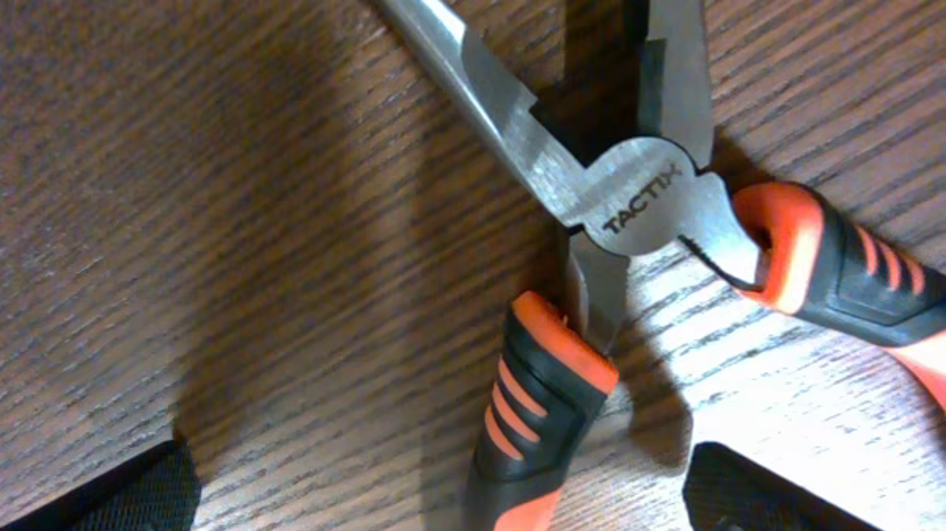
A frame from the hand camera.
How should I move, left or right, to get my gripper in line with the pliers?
Right.

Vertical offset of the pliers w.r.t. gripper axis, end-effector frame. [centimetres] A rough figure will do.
Up 5 centimetres.

